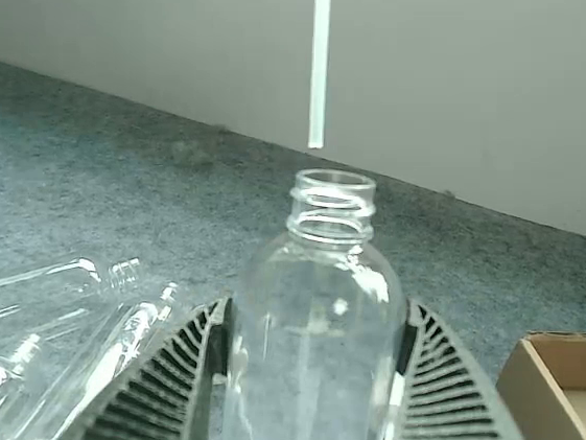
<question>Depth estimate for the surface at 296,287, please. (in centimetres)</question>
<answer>10.3 cm</answer>
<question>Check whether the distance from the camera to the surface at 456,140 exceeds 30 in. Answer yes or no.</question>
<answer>no</answer>
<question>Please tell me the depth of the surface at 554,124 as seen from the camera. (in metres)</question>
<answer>0.396 m</answer>
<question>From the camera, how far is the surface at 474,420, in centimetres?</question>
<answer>8.3 cm</answer>
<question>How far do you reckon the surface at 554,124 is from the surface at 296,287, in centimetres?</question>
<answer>37.7 cm</answer>
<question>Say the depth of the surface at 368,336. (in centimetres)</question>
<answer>10.4 cm</answer>
